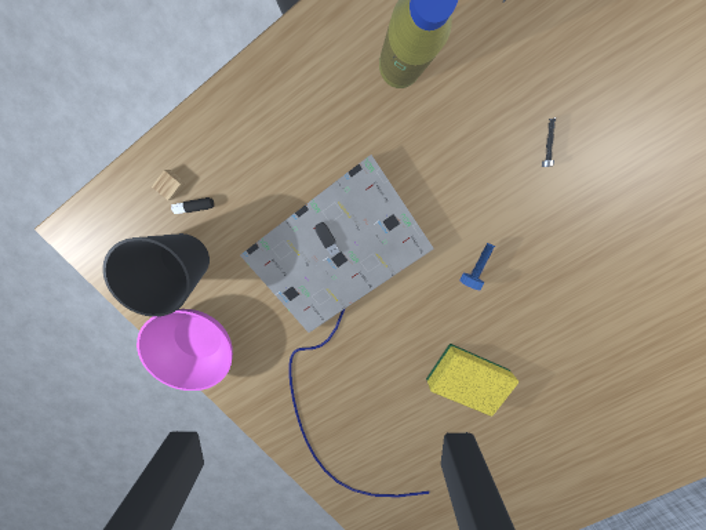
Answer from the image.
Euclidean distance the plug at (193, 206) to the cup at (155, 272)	10 cm
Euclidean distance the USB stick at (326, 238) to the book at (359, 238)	4 cm
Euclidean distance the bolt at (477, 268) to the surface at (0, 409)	219 cm
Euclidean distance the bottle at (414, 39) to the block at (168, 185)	30 cm
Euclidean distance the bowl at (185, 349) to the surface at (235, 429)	129 cm
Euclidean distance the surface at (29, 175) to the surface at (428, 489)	159 cm
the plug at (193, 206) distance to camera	37 cm
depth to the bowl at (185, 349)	44 cm
